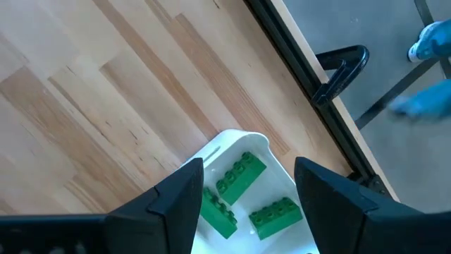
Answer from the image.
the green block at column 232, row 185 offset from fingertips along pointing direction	13.9 centimetres
